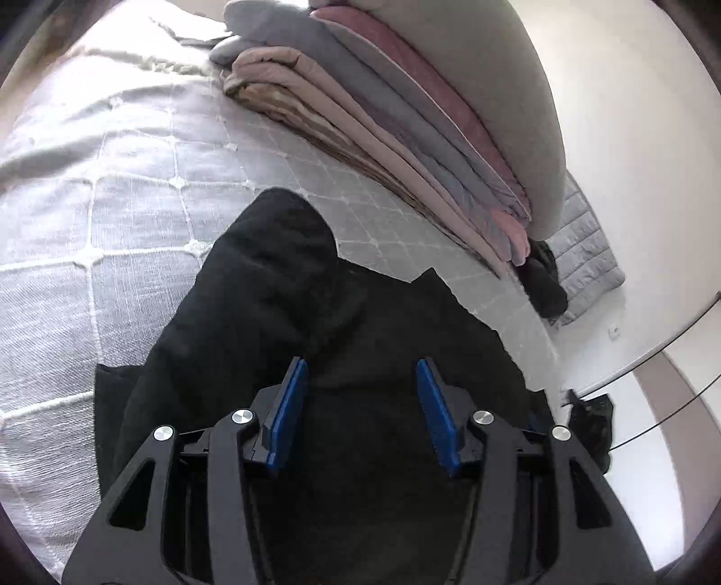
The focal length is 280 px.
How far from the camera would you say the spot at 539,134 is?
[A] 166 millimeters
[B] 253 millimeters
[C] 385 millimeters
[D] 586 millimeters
C
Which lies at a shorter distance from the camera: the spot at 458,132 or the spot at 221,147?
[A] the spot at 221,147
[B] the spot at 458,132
A
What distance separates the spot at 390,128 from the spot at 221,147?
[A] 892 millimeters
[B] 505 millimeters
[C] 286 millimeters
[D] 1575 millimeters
C
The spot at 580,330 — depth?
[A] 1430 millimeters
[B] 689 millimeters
A
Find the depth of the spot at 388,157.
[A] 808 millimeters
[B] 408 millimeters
B
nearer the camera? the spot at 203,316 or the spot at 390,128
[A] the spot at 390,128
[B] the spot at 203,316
B
